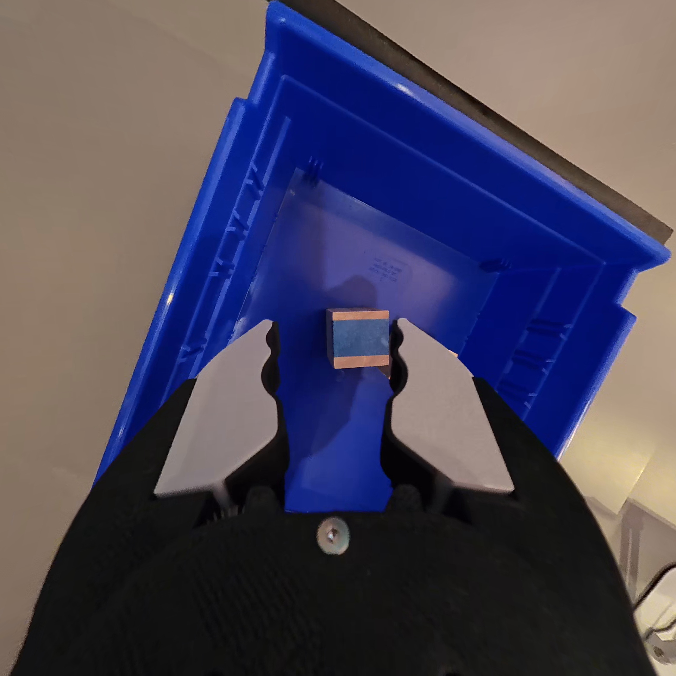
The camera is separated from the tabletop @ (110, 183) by 19.0 cm.
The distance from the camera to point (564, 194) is 13.1 cm.
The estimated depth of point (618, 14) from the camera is 21.8 cm.
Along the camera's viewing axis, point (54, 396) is 20.8 cm out.
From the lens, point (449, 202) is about 17.1 cm away.
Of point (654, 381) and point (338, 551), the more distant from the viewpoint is point (654, 381).
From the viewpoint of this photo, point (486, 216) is 17.1 cm away.
